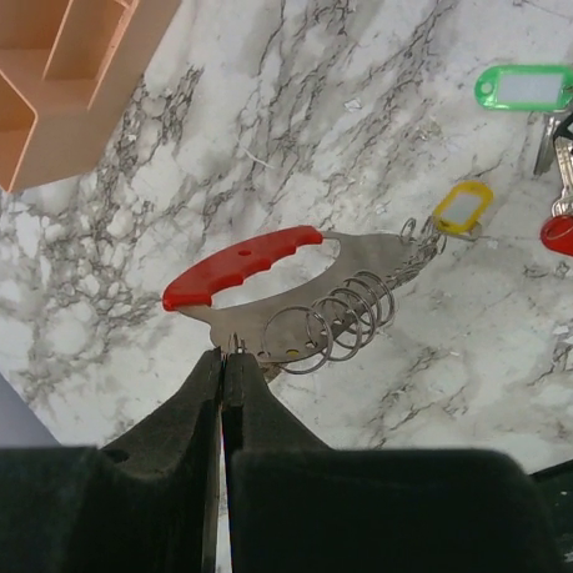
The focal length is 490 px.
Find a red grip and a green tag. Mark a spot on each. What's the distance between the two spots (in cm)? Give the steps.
Red grip: at (221, 271), depth: about 21.7 cm
Green tag: at (541, 88), depth: about 25.5 cm
Offset in the image plane: about 19.2 cm
Depth offset = 25.5 - 21.7 = 3.8 cm
Total distance = sqrt(offset in the image plane^2 + depth offset^2) = sqrt(19.2^2 + 3.8^2) = 19.6 cm
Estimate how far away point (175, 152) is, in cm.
39.3
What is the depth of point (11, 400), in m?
0.714
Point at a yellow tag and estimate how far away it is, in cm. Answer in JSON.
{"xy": [466, 202], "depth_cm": 29.2}
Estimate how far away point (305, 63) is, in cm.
31.4
